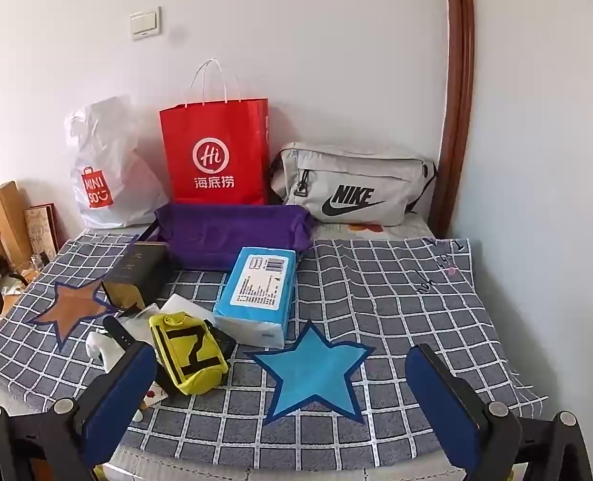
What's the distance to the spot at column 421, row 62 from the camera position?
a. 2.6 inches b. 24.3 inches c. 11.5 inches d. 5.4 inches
b
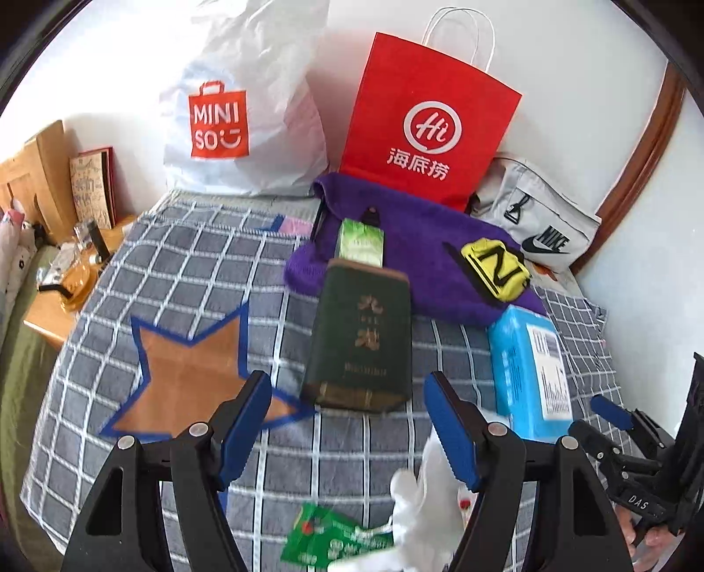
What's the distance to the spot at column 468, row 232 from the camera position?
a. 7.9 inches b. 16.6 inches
b
